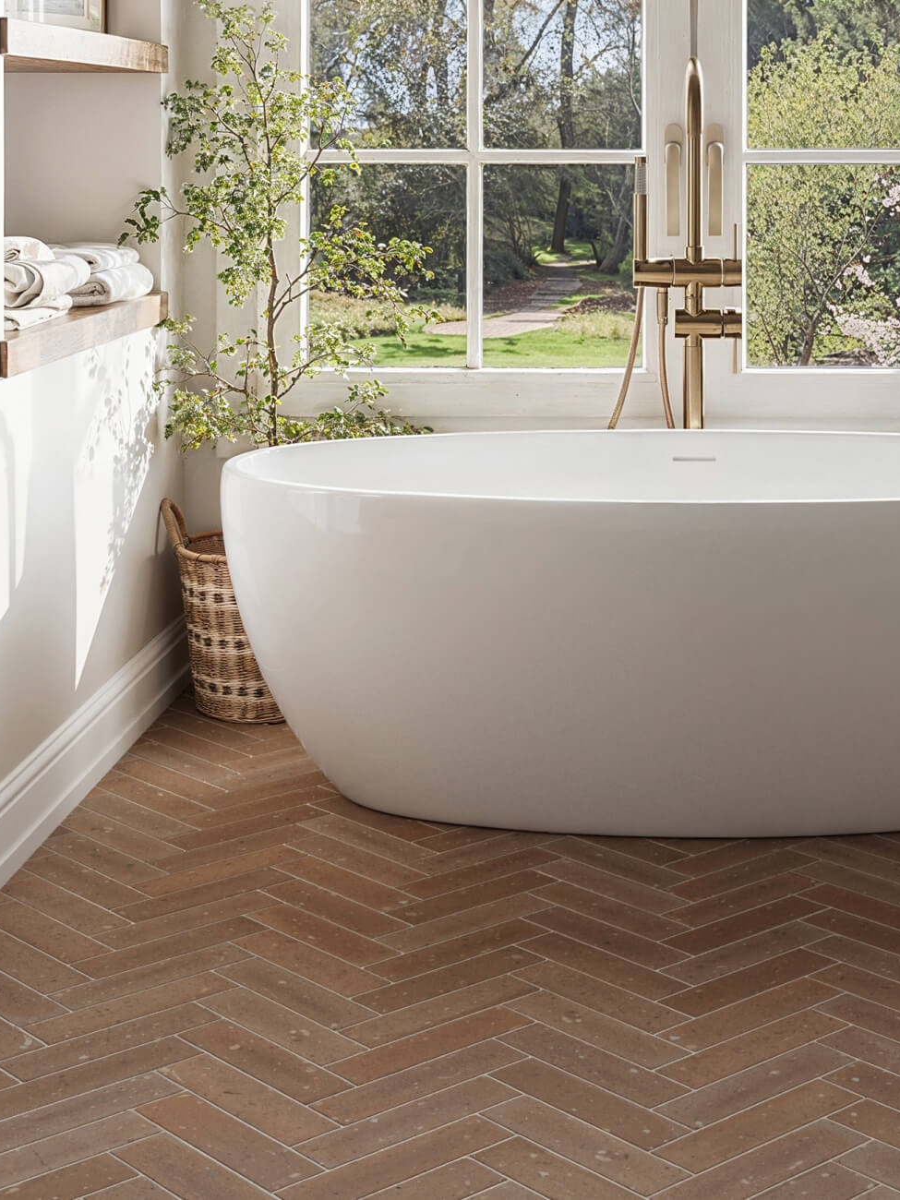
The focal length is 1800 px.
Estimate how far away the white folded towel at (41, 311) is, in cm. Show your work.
Edges: (4, 320), (72, 305)
Real size ≈ 11.4 cm
Size in pixels = √((72 - 4)² + (320 - 305)²) = 70 px
Depth = focal length × real size / size in pixels = 1800 × 11.4 / 70 = 293.1 cm
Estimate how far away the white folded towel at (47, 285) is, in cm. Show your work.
Edges: (4, 278), (91, 274)
Real size ≈ 14.2 cm
Size in pixels = √((91 - 4)² + (278 - 274)²) = 87 px
Depth = focal length × real size / size in pixels = 1800 × 14.2 / 87 = 293.8 cm
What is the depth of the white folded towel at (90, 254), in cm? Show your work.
Edges: (51, 252), (139, 255)
Real size ≈ 16.2 cm
Size in pixels = √((139 - 51)² + (255 - 252)²) = 88 px
Depth = focal length × real size / size in pixels = 1800 × 16.2 / 88 = 331.4 cm
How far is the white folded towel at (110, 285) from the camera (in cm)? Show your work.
Edges: (69, 294), (153, 275)
Real size ≈ 15.7 cm
Size in pixels = √((153 - 69)² + (294 - 275)²) = 86 px
Depth = focal length × real size / size in pixels = 1800 × 15.7 / 86 = 328.6 cm
